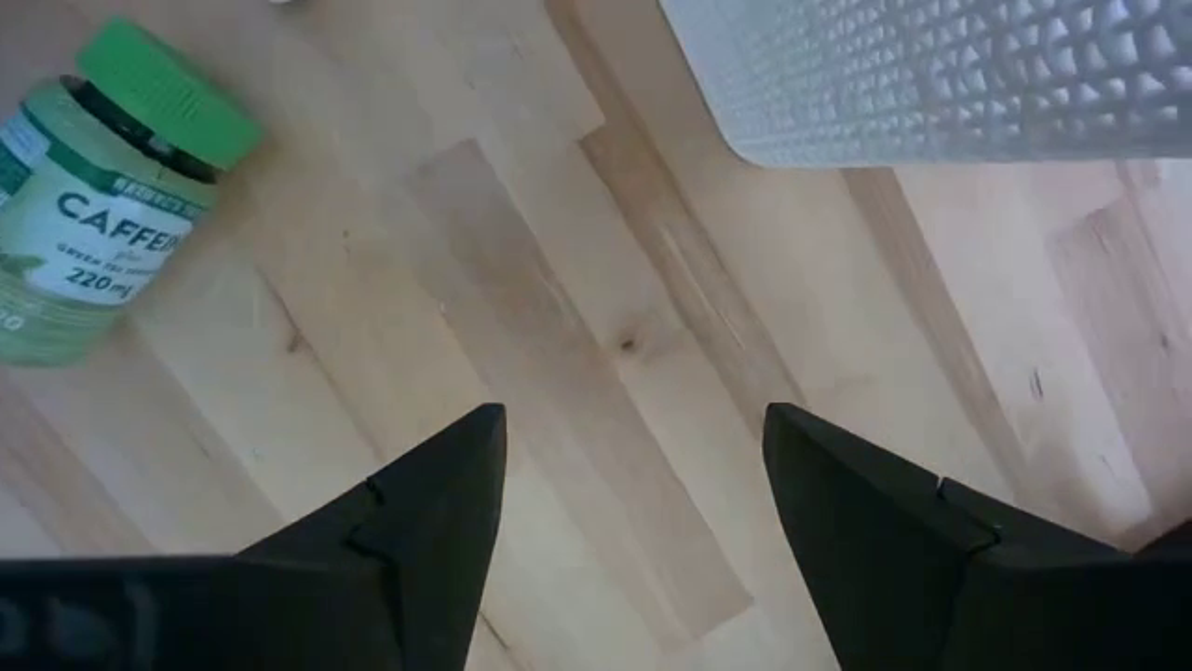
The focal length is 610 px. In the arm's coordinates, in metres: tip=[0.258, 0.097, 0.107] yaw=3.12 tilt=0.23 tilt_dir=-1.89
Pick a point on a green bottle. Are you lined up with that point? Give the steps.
Green bottle: pixel (94, 205)
Going straight down, the gripper lands at: (601, 342)
Error right in the picture ≈ -0.144 m
Error up in the picture ≈ 0.046 m
Picture right, in the arm's axes = (cos(yaw), sin(yaw)) = (cos(3.12), sin(3.12)) = (-1.000, 0.022)
Picture up, in the arm's axes = (-sin(yaw), cos(yaw)) = (-0.022, -1.000)
Move = error right × picture right + error up × picture up = -0.144 × (-1.000, 0.022) + 0.046 × (-0.022, -1.000) = (0.143, -0.049) m
Target = tip + move = (0.258, 0.097) + (0.143, -0.049) = (0.401, 0.048) m
Length of the move = √(0.143² + (-0.049)²) = 0.151 m
Lined up (within 0.02 m)? 0.151 ≥ 0.02, so no
